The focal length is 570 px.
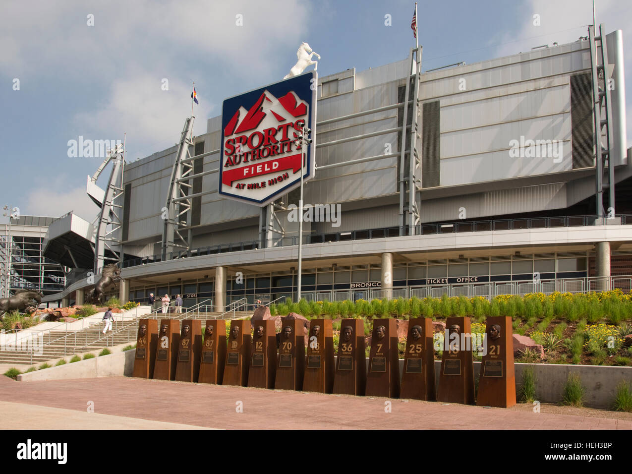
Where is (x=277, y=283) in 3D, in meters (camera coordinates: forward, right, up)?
(45.18, -3.04, -3.73)

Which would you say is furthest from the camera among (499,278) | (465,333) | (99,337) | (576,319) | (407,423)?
(499,278)

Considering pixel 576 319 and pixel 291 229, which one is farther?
pixel 291 229

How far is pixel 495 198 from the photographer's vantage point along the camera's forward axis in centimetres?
4142

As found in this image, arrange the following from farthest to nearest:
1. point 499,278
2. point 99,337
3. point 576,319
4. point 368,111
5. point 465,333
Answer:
point 368,111 > point 499,278 > point 99,337 > point 576,319 > point 465,333

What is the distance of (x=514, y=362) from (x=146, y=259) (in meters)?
44.4

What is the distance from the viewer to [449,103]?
42.2 m

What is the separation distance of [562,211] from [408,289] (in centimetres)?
2010

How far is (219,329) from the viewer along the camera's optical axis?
62.7 ft

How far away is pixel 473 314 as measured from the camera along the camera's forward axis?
22644 millimetres

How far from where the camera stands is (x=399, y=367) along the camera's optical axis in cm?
1598

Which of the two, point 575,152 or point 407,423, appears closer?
point 407,423

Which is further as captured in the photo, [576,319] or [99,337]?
[99,337]

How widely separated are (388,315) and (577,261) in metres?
16.9

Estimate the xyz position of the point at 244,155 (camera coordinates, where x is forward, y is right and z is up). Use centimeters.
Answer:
(4539, -571, 652)

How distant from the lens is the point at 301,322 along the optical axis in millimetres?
17577

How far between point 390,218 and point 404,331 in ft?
82.4

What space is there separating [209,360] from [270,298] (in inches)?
951

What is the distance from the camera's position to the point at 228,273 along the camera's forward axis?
46.0 meters

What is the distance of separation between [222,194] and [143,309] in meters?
13.4

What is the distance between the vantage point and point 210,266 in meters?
44.4

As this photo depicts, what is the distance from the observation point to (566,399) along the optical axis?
13072 mm

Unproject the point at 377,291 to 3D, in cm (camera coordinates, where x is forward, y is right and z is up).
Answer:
(2882, 312, -278)
